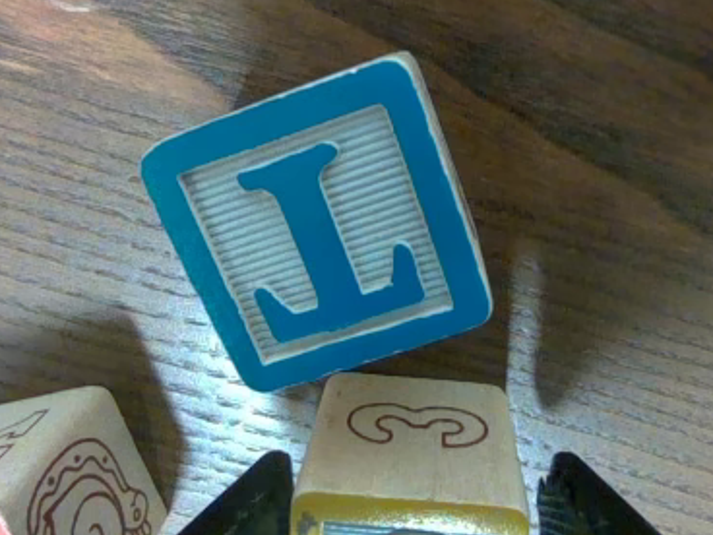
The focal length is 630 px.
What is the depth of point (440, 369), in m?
0.105
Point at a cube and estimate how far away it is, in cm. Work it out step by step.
Pixel: (411, 510)
Edges: (293, 494), (524, 494)
Size in the image = 524 − 293 = 231 px
Physical size ≈ 2.8 cm
Distance from the camera = focal length × physical size ÷ size in the image = 630 × 2.8 ÷ 231 = 7.6 cm
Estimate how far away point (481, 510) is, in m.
0.075
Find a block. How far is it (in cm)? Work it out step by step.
Pixel: (307, 196)
Edges: (189, 278), (455, 182)
Size in the image = √((455 − 189)² + (278 − 182)²) = 283 px
Physical size ≈ 3.0 cm
Distance from the camera = focal length × physical size ÷ size in the image = 630 × 3.0 ÷ 283 = 6.7 cm
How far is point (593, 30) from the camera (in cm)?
8.7
